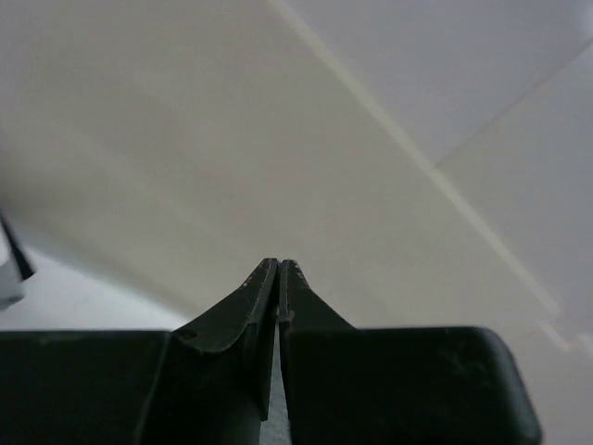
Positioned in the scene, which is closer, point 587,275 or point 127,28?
point 127,28

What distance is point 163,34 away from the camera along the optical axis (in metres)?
0.461

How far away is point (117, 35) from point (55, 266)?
37.9cm

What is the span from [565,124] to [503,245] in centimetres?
23.5

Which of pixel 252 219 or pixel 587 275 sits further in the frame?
pixel 587 275

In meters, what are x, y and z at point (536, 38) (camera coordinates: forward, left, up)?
(0.480, -0.332, 0.254)

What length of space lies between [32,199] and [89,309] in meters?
0.206

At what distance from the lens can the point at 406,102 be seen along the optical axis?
0.523 meters

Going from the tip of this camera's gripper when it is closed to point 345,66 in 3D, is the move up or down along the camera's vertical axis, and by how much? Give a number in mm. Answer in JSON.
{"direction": "up", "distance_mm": 237}

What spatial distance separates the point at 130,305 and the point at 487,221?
666mm

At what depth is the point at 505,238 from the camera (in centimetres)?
67.4

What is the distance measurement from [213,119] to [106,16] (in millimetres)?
178

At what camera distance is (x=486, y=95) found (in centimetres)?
52.1

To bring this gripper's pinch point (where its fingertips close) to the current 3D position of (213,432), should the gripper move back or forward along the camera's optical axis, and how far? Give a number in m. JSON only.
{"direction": "back", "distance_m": 0.096}

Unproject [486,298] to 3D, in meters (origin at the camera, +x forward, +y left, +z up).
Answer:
(0.766, -0.422, -0.152)

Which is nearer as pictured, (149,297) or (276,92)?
(276,92)

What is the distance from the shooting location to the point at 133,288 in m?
0.683

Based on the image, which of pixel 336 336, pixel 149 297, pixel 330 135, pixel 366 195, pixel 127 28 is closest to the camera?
pixel 336 336

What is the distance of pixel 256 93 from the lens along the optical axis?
507 millimetres

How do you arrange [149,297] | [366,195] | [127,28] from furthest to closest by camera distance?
1. [149,297]
2. [366,195]
3. [127,28]

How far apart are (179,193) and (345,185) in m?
0.274

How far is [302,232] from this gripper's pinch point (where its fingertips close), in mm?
500

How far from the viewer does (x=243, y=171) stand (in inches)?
22.70

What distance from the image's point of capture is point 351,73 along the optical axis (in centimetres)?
49.7

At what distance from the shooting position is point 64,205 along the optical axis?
603mm

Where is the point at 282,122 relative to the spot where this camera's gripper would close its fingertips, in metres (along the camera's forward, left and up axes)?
(0.383, 0.006, 0.171)

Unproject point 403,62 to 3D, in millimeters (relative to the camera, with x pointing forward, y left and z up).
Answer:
(491, -156, 226)
